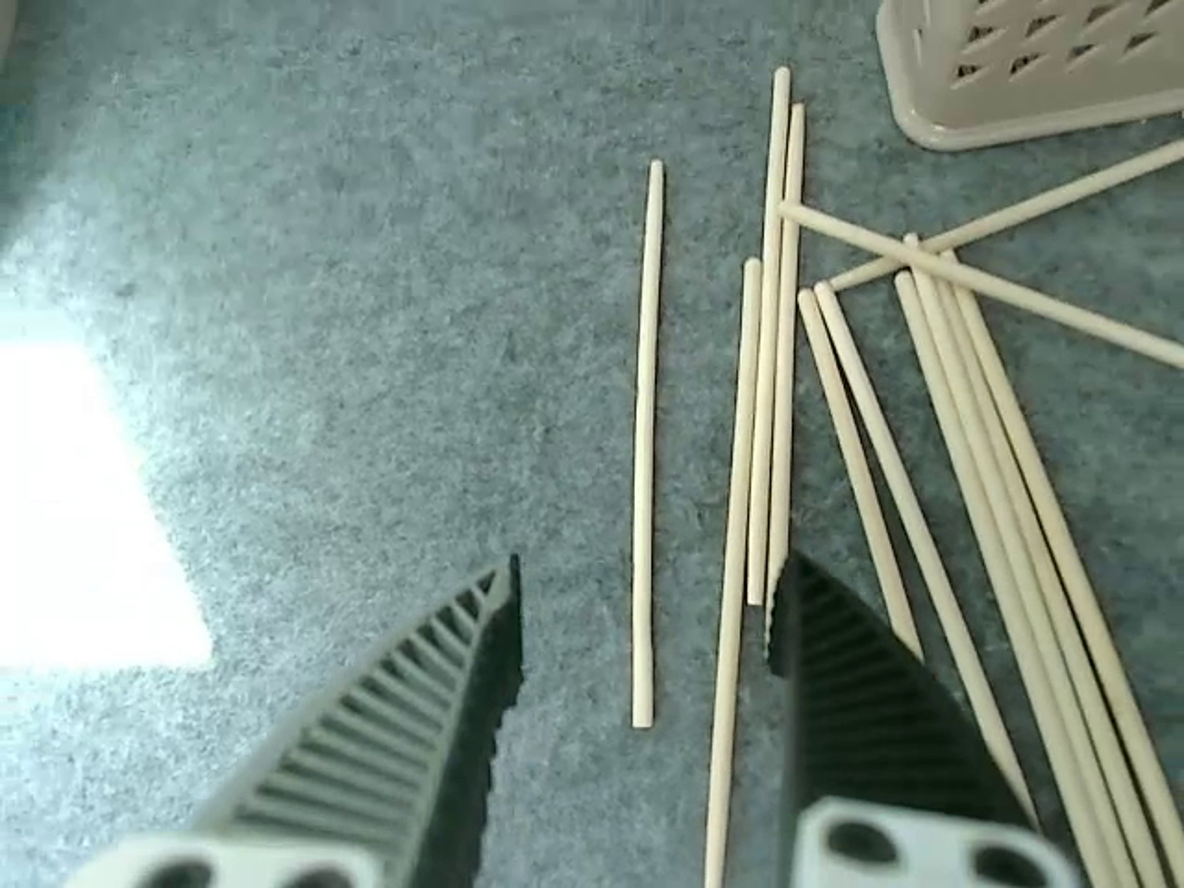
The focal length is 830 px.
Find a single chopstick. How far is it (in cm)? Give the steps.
Position in the image: (644, 407)
Opposite edges: (640, 728), (651, 162)
Size in the image = sqrt((651 - 640)^2 + (728 - 162)^2) = 566 px
True size ≈ 19.2 cm
Distance from the camera = focal length * true size / size in the image = 830 * 19.2 / 566 = 28.2 cm
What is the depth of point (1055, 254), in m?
0.26
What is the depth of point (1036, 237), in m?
0.27
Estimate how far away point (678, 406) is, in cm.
27.2
